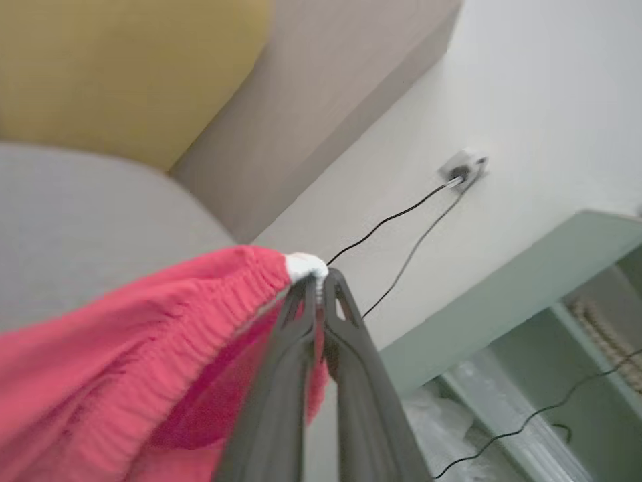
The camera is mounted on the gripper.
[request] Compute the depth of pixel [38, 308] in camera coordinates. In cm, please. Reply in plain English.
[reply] Pixel [38, 308] has a depth from the camera of 21.9 centimeters.
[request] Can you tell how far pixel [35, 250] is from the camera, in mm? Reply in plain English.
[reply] The range from the camera to pixel [35, 250] is 248 millimeters.
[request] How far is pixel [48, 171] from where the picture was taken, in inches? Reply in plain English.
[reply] Pixel [48, 171] appears at a camera distance of 12.7 inches.
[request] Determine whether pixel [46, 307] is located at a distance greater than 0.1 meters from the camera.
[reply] yes
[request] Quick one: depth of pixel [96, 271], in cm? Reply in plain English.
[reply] The estimated depth of pixel [96, 271] from the camera is 27.9 centimeters.
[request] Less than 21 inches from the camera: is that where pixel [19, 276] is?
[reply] yes
